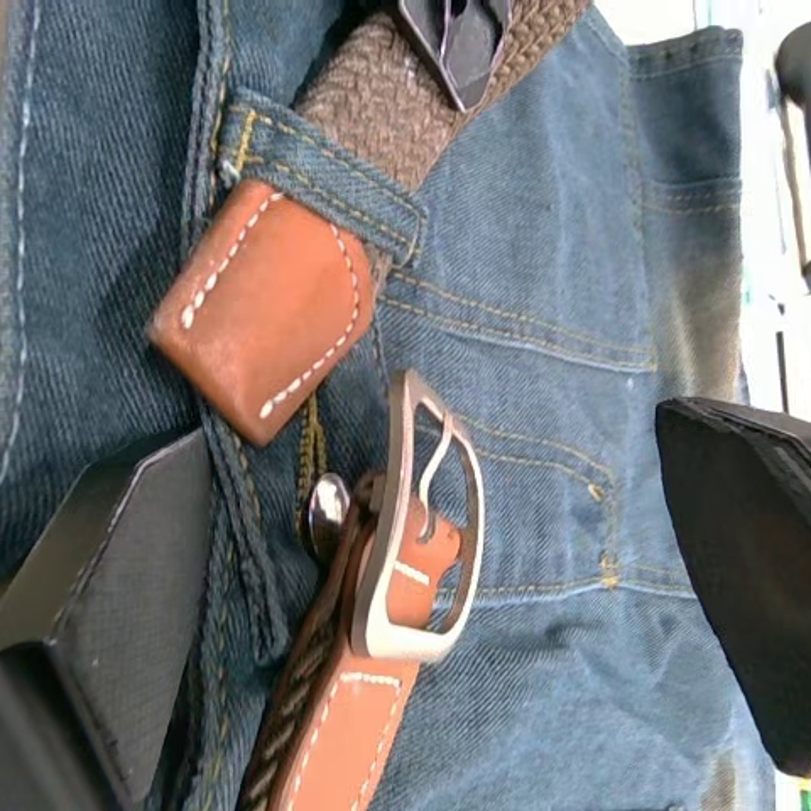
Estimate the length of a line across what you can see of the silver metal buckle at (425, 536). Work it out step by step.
True size ≈ 4.4 cm
Edge pixels: (406, 658), (446, 408)
Size in the image = √((446 - 406)² + (658 - 408)²) = 253 px
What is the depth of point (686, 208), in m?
0.306
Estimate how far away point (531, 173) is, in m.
0.203
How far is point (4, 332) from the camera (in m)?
0.085
